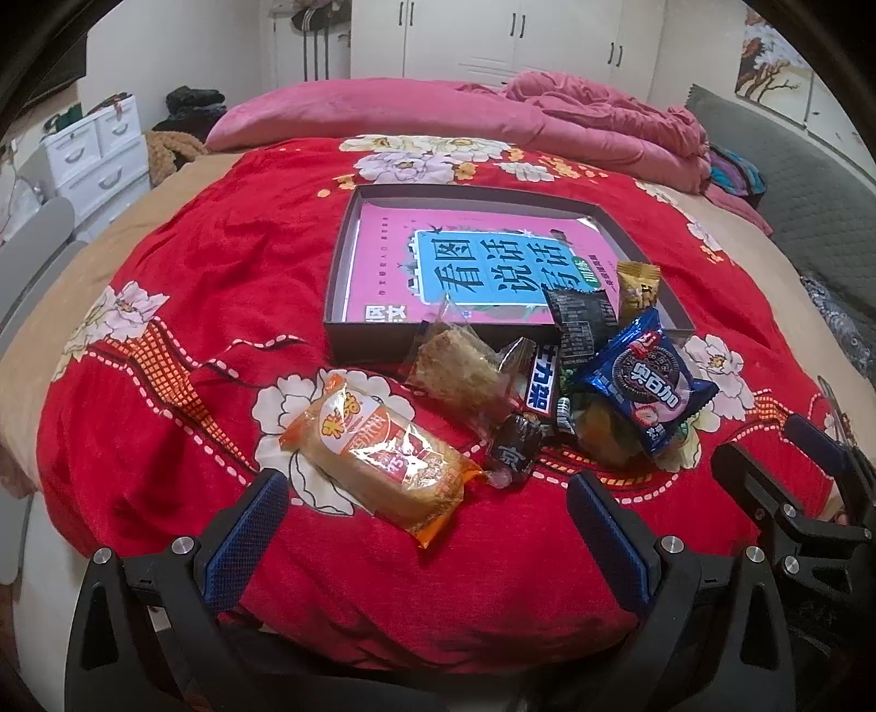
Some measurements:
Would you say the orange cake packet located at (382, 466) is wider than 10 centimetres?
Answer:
No.
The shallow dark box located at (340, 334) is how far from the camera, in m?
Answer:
It's roughly 0.203 metres from the lens.
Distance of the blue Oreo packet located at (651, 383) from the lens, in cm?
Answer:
16.3 centimetres from the camera.
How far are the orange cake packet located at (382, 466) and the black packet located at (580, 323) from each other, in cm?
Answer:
Approximately 13.9 centimetres.
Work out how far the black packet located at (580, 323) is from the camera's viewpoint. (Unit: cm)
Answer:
It's about 18.9 centimetres away.
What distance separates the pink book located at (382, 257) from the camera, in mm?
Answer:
291 millimetres, roughly.
